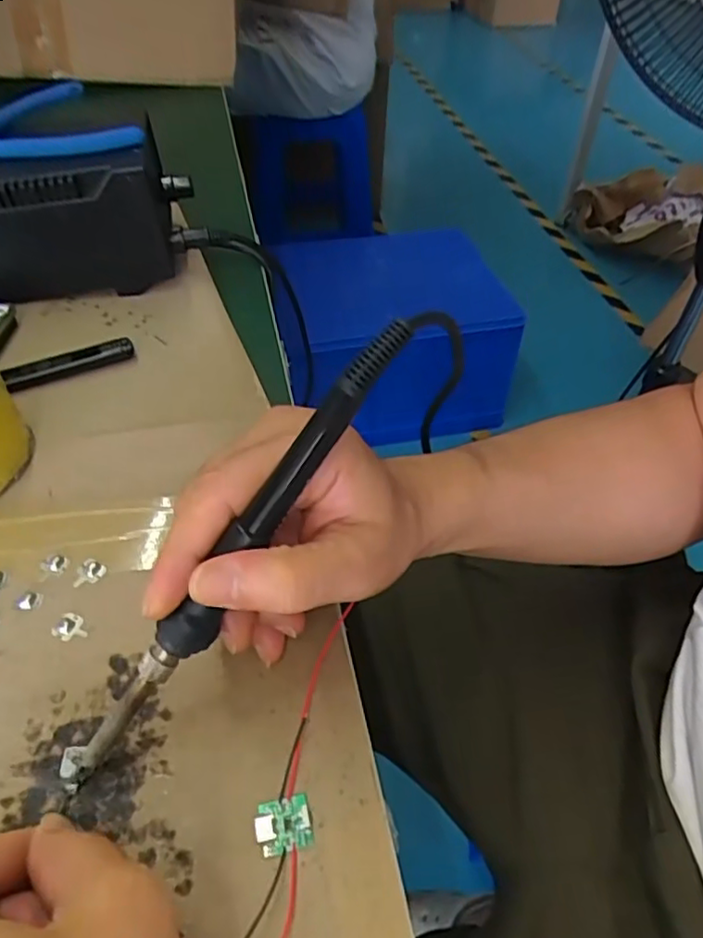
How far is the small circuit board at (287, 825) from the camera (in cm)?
22.7
